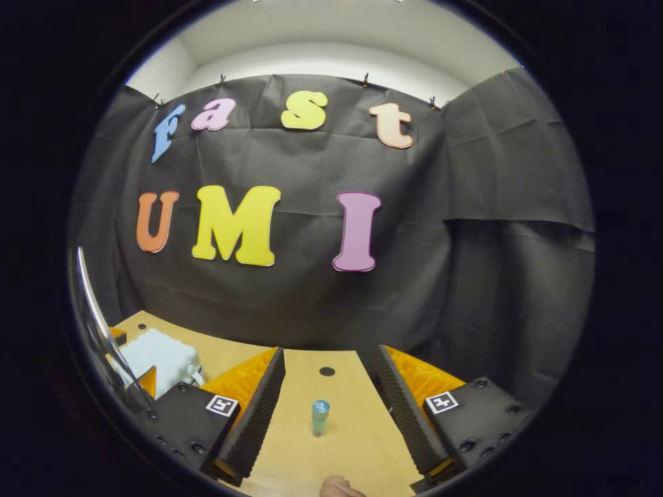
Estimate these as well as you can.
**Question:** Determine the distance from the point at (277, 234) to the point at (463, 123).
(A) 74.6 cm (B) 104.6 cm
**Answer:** B

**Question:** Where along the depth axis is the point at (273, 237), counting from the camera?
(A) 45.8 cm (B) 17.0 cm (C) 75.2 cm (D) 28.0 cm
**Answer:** C

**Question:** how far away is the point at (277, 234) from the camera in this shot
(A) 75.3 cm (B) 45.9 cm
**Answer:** A

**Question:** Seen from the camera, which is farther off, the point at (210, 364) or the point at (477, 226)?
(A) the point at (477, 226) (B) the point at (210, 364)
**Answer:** A

